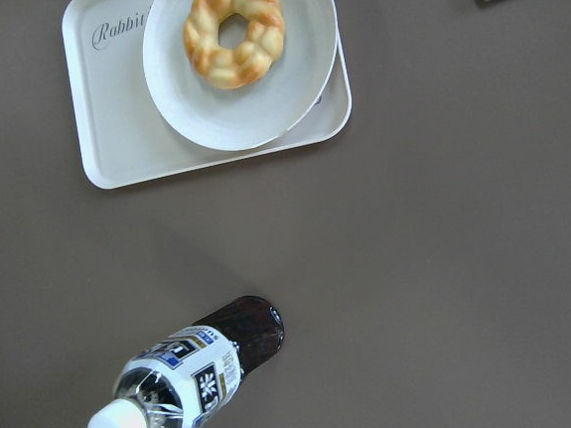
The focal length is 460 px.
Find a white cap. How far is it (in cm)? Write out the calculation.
Pixel: (121, 413)
Endpoints: (96, 413), (142, 413)
Apparent size = 142 - 96 = 46 px
True size: about 2.6 cm
Depth = focal length * true size / apparent size = 460 * 2.6 / 46 = 26.0 cm
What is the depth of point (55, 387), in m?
0.549
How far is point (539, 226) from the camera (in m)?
0.363
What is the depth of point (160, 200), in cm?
49.2
